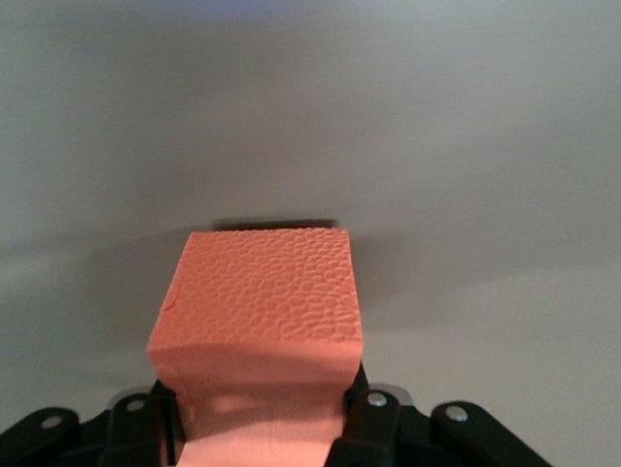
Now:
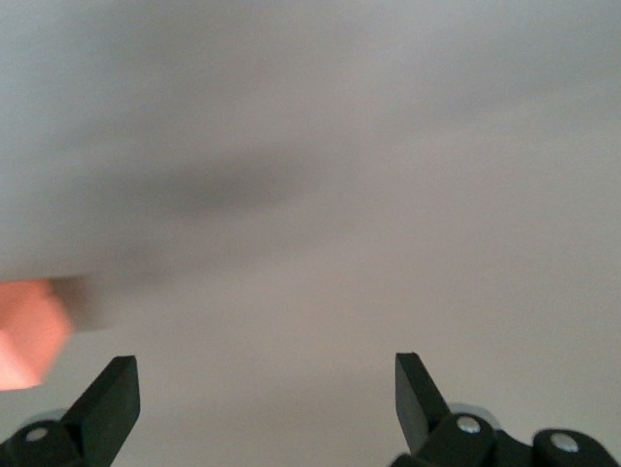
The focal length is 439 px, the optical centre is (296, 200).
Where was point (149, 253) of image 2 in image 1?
out of view
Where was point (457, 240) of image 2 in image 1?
out of view
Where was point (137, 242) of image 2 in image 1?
out of view
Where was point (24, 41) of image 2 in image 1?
out of view
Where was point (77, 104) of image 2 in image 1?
out of view
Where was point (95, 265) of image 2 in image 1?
out of view
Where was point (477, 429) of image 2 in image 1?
on the gripper
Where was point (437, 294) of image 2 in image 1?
out of view
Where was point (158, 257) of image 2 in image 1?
out of view
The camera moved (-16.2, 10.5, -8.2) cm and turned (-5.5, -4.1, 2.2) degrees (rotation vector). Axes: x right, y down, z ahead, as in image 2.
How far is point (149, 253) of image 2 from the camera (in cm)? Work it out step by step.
In image 1: out of view, so can't triangulate
Depth ≈ 36.7 cm
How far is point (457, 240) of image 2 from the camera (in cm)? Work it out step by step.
In image 1: out of view, so can't triangulate
Depth ≈ 35.1 cm
